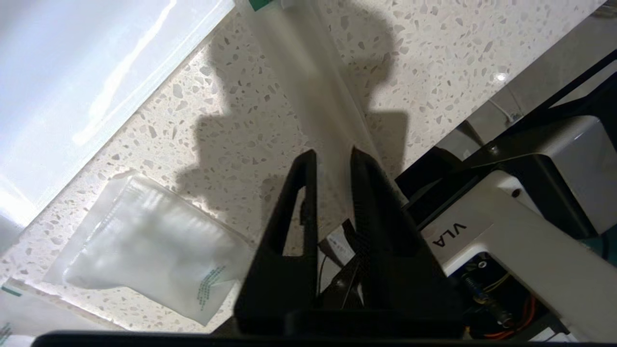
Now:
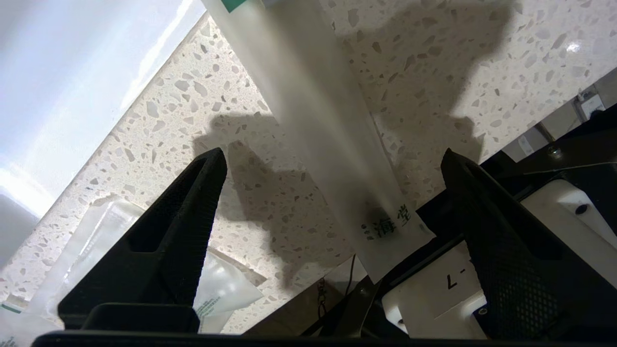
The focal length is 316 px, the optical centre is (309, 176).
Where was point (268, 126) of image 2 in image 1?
[275, 107]
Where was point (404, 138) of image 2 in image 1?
[382, 118]
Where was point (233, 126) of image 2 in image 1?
[246, 107]
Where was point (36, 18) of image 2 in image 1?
[31, 21]
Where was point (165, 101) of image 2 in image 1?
[189, 84]
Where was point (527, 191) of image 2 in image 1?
[474, 180]
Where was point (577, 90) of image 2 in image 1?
[503, 83]
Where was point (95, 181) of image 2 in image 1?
[117, 156]
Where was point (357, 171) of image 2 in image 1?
[348, 142]
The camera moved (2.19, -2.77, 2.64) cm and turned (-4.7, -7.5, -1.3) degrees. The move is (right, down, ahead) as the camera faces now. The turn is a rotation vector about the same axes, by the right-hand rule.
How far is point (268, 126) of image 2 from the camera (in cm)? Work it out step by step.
Same point in image 1: (275, 107)
Lens distortion: small
Without the rotation = (275, 107) rotated by (4.7, 7.5, 1.3) degrees = (318, 79)
Disparity in x = 318 - 268 = 50 px
Pixels from centre = 318 - 309 = 9 px
Depth = (focal length × move right - pixels from centre × move ahead) / disparity = (316 × 2.19 - 9 × 2.64) / 50 = (692.04 - 23.76) / 50 = 668.28 / 50 = 13.4 cm
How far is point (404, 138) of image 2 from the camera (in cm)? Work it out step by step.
Same point in image 1: (382, 118)
Lens distortion: small
Without the rotation = (382, 118) rotated by (4.7, 7.5, 1.3) degrees = (431, 90)
Disparity in y = 90 - 138 = -48 px
Pixels from centre = 90 - 176 = -86 px
Depth = (focal length × move down - pixels from centre × move ahead) / disparity = (316 × (-2.77) - (-86) × 2.64) / (-48) = (-875.32 - (-227.04)) / (-48) = -648.28 / (-48) = 13.5 cm
